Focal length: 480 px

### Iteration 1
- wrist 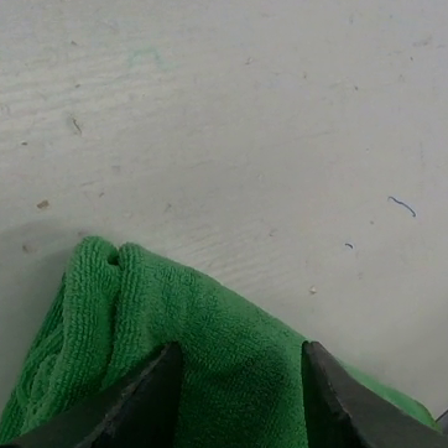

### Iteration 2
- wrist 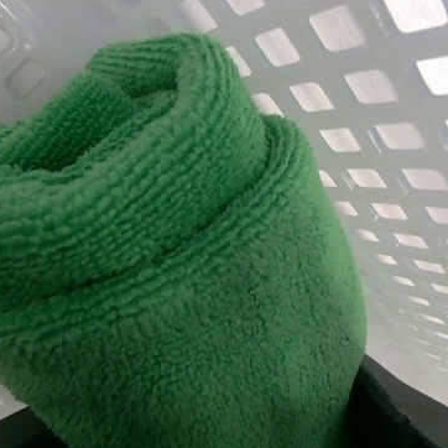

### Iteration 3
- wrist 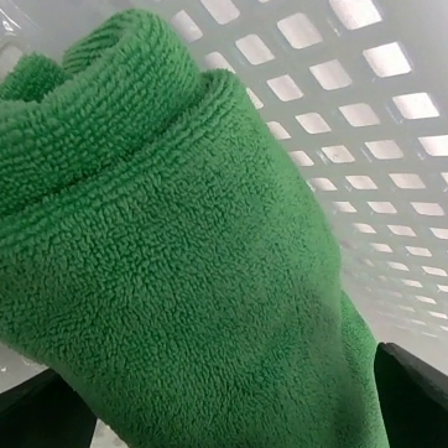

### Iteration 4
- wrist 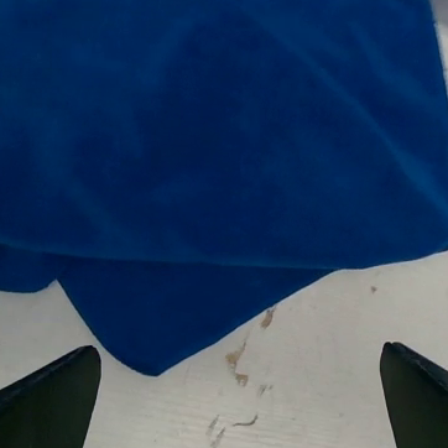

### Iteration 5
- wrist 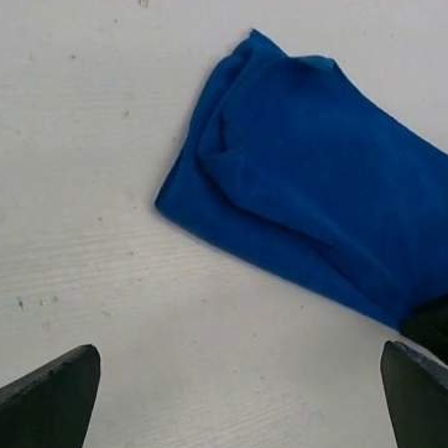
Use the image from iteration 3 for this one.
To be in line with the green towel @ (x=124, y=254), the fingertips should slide 15mm left.
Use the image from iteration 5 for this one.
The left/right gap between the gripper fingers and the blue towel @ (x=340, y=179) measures 68mm right.
